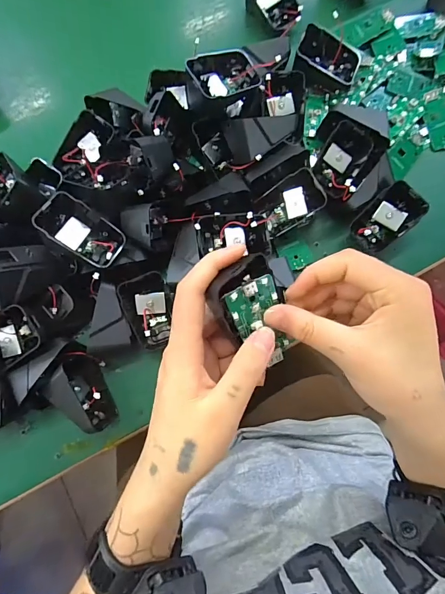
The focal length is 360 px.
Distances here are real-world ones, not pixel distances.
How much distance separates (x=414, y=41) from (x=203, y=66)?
26.0cm

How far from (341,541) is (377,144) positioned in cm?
35.3

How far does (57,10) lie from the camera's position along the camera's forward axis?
23.42 inches

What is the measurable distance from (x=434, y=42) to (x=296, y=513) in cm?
52.3

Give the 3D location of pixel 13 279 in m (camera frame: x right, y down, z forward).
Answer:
(-0.183, -0.015, 0.314)

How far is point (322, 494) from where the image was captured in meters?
0.34

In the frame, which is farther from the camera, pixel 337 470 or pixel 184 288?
pixel 337 470

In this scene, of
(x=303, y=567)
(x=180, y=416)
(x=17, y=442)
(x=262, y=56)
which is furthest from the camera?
(x=262, y=56)

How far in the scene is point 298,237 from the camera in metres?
0.37

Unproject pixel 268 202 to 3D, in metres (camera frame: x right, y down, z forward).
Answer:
(0.046, -0.096, 0.364)

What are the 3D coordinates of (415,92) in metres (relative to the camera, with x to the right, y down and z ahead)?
(0.217, -0.231, 0.404)

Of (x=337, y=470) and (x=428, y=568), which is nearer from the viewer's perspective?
(x=428, y=568)

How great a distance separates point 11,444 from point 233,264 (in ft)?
0.94

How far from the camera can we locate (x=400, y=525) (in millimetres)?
241

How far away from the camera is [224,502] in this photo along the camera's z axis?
33.8cm

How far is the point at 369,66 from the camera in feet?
1.28

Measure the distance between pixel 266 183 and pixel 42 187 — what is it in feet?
0.75

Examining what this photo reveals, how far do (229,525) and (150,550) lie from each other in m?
0.12

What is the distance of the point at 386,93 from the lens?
1.332 feet

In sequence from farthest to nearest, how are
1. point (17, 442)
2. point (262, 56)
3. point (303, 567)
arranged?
point (262, 56) → point (17, 442) → point (303, 567)

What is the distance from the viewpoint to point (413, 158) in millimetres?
390

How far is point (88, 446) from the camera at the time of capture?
34.2 cm

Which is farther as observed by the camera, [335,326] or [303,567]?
[303,567]
